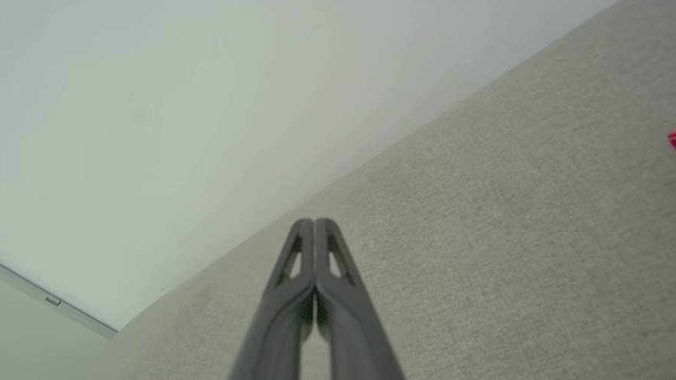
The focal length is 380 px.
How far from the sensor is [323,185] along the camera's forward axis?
29.09 inches

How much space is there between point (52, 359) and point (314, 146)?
0.913 meters

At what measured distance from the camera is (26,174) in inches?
29.73

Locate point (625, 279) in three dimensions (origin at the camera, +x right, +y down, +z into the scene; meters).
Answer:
(0.150, 0.047, 0.200)

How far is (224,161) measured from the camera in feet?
2.363

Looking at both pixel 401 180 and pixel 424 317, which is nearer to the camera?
pixel 424 317

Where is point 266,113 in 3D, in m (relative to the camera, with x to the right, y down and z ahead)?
(-0.128, -0.136, 0.666)

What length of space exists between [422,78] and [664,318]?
51.0cm

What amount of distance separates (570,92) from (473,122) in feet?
0.293

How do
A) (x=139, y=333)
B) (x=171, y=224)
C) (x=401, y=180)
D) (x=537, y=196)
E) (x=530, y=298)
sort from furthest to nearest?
(x=171, y=224)
(x=139, y=333)
(x=401, y=180)
(x=537, y=196)
(x=530, y=298)

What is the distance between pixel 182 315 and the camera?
52.6 centimetres

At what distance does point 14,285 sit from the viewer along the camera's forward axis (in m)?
0.922

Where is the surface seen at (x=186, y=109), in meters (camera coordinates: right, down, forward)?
(-0.275, -0.147, 0.666)

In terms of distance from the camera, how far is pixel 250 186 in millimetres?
747

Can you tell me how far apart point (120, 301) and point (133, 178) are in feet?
1.436

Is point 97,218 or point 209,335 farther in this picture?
point 97,218

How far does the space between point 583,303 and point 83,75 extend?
0.775m

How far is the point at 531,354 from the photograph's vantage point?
0.662 feet

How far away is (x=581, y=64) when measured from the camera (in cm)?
36.0

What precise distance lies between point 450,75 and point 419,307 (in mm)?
462

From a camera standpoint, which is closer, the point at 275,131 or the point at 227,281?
the point at 227,281

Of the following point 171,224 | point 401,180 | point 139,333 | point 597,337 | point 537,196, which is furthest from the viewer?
point 171,224

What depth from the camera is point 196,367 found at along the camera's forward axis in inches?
15.45
